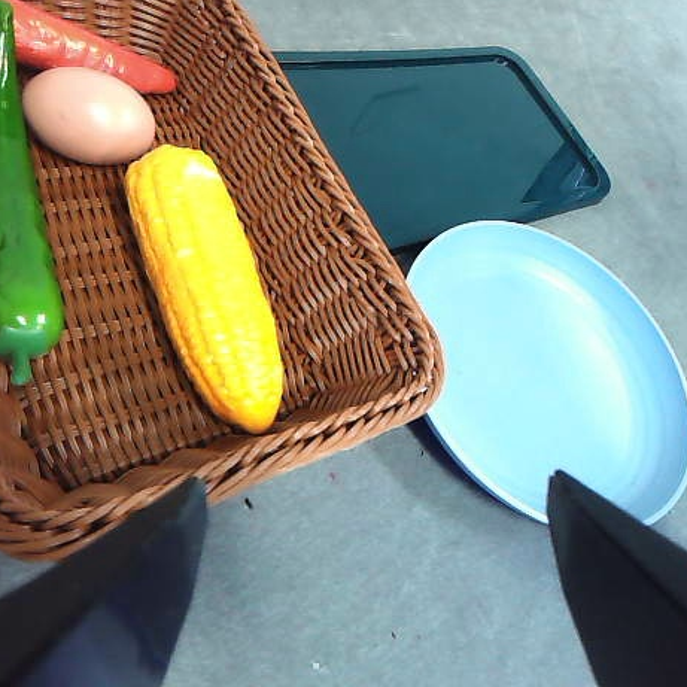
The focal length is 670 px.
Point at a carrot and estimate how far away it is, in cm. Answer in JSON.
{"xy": [40, 32], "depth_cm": 32.1}
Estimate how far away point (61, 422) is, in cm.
27.7
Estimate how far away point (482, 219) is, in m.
0.47
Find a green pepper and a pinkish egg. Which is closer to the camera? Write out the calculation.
Green pepper: pixel (6, 227), depth ≈ 27.8 cm
Pinkish egg: pixel (87, 115), depth ≈ 31.5 cm
Comparison: 27.8 < 31.5
Closer to the camera: green pepper
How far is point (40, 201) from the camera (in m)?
0.32
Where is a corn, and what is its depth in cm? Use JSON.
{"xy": [204, 285], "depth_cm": 28.4}
